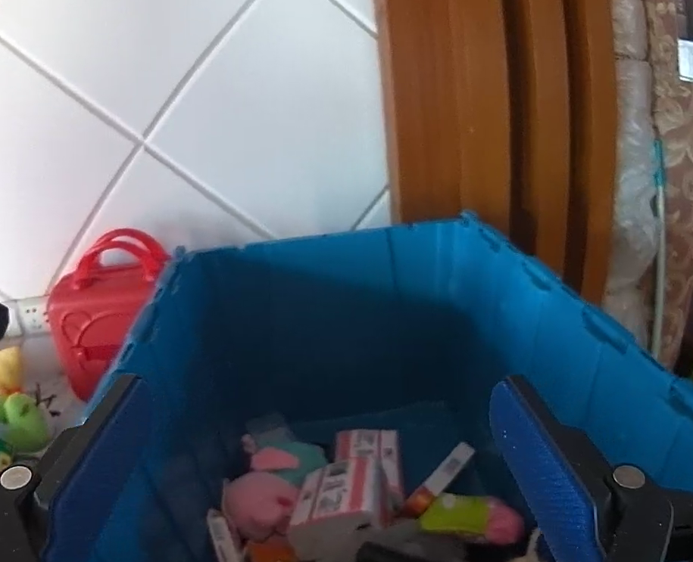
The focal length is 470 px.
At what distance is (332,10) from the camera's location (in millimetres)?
733

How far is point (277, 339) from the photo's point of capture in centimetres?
64.5

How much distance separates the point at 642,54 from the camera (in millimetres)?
797

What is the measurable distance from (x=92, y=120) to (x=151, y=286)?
0.322 m

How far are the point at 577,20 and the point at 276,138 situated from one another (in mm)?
615

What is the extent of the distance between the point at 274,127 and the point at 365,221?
9.86 inches

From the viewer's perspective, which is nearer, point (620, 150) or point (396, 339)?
point (396, 339)

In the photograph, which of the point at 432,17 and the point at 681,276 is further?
the point at 681,276

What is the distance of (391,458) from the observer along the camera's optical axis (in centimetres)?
54.5

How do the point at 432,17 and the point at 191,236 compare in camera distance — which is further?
the point at 191,236

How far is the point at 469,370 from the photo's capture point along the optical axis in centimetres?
60.5

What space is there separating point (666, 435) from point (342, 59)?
758 mm

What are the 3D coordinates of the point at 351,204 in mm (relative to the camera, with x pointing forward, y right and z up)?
(879, 10, 144)

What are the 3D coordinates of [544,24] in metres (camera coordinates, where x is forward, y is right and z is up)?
(0.677, 0.355, 0.441)

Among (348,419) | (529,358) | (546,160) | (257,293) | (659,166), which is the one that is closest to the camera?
(529,358)

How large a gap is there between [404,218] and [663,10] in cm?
78.4

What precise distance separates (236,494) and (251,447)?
113 mm

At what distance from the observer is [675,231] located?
88.7cm

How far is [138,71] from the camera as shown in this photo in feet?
2.257

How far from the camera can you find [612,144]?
0.805 m

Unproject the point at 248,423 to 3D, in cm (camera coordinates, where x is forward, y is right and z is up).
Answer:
(66.2, -14.3, -21.4)

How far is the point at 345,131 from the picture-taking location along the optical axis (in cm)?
82.4

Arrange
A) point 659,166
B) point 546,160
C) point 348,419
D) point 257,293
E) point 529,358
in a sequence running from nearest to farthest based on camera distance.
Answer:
point 529,358 < point 257,293 < point 348,419 < point 546,160 < point 659,166
